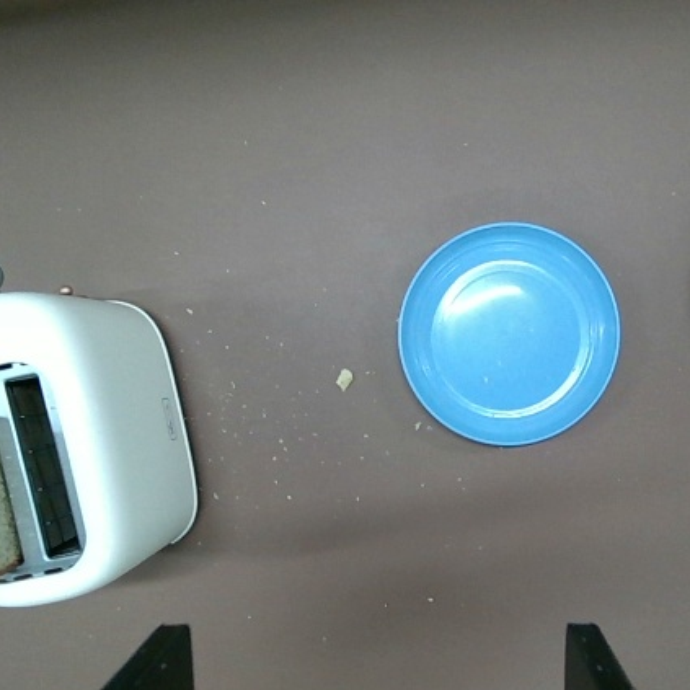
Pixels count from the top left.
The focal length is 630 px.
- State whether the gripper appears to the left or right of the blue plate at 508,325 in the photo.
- Left
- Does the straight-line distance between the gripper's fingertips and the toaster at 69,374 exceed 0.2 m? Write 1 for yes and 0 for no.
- 1
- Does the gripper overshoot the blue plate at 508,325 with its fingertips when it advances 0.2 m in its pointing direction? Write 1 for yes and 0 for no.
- 0
